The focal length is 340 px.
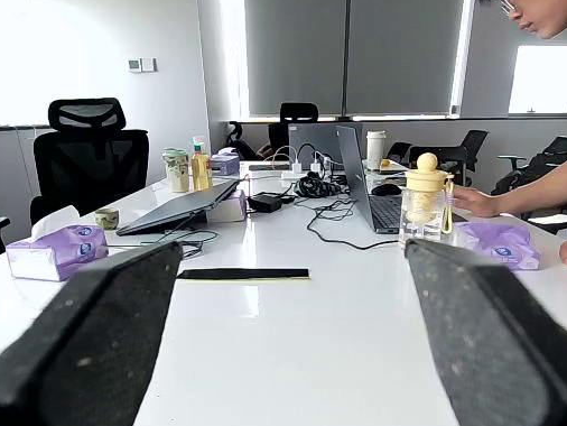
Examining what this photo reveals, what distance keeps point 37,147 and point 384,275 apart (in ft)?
5.135

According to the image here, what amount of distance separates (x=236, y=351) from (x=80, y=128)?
5.041 ft

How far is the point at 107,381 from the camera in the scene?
0.067 m

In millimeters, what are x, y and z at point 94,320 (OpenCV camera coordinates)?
(-35, 20, 65)

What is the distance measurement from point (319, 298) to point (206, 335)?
16.8 centimetres

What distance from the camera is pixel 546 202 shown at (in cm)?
76.4

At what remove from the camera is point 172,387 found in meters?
0.334

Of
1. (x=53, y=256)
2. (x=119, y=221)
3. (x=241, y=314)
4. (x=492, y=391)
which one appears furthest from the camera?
(x=119, y=221)

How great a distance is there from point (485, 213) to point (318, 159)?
0.716 m

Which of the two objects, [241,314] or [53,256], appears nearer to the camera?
[241,314]

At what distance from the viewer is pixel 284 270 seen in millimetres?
580

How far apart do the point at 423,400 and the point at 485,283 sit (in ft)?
0.988

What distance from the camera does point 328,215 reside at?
906 millimetres

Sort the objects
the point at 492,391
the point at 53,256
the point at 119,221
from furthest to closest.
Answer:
the point at 119,221 → the point at 53,256 → the point at 492,391

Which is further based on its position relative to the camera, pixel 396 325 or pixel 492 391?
pixel 396 325

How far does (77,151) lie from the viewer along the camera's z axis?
156.6cm

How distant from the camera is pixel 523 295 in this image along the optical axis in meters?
0.061

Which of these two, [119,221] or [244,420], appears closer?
[244,420]

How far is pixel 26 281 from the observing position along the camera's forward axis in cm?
57.4

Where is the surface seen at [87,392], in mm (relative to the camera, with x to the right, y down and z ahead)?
(-35, 32, 62)

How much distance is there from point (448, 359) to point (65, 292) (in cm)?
8.2

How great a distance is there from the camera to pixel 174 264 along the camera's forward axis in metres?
0.100

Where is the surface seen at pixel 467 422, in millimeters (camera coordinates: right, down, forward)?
(38, 43, 67)
